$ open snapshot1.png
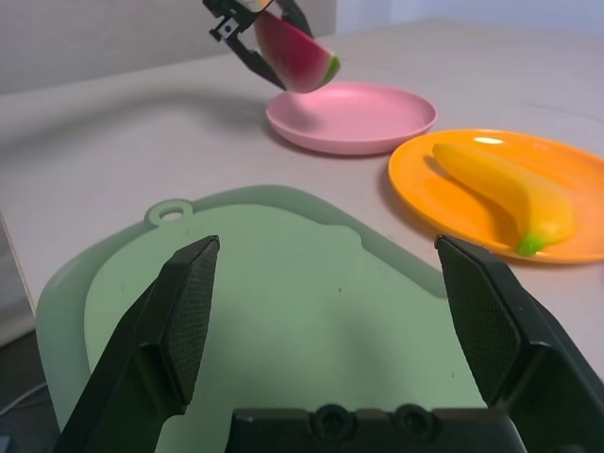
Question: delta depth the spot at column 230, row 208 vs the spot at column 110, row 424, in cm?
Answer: 23.3 cm

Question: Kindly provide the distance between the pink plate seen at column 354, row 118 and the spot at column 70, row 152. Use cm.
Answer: 32.1 cm

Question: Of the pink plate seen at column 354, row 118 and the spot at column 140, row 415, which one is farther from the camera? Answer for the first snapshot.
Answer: The pink plate seen at column 354, row 118

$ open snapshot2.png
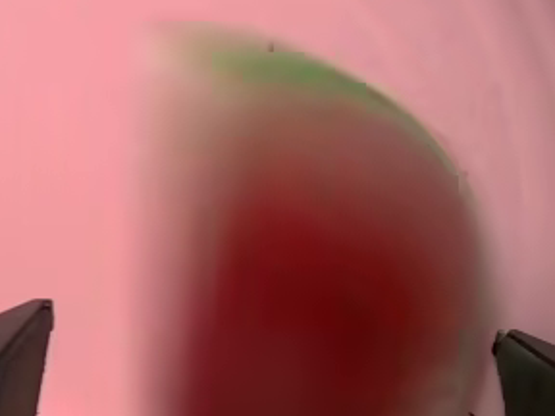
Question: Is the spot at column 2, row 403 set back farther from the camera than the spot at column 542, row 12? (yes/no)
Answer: No

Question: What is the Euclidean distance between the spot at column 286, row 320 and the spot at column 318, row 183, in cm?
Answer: 3.0 cm

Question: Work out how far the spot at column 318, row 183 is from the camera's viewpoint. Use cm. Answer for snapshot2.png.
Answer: 14.1 cm

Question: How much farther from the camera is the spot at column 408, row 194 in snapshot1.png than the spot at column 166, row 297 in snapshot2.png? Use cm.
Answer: 12.9 cm

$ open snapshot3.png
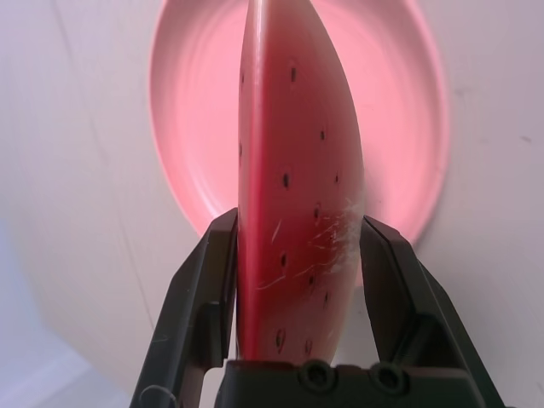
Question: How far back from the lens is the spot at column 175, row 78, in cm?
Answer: 22.8 cm

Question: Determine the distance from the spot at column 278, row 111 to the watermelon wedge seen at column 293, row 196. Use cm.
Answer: 2.2 cm

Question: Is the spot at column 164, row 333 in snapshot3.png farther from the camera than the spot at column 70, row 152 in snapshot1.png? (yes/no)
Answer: No

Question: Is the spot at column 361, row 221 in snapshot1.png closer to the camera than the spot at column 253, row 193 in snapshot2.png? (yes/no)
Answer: No

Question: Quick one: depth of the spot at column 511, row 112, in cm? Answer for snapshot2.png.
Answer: 12.1 cm

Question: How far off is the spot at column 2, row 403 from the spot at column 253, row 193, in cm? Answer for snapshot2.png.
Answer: 7.1 cm

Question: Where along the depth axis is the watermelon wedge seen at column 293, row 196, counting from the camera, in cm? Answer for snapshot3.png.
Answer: 8.9 cm

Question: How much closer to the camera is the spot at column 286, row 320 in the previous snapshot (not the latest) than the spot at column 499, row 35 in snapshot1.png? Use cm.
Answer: 67.1 cm

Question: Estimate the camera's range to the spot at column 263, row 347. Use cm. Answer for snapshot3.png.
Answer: 9.0 cm

